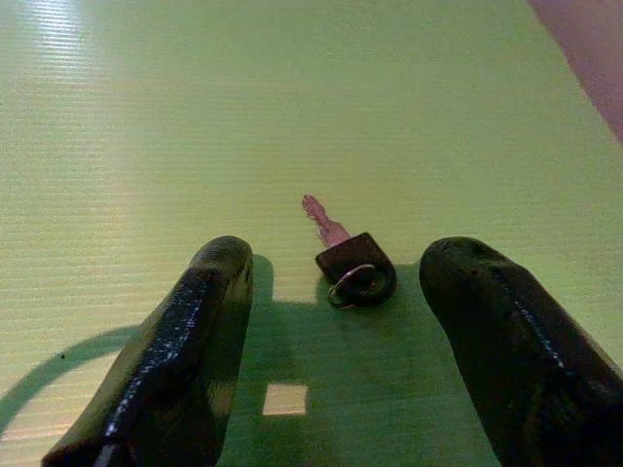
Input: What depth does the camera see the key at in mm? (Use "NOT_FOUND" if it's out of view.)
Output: 115 mm
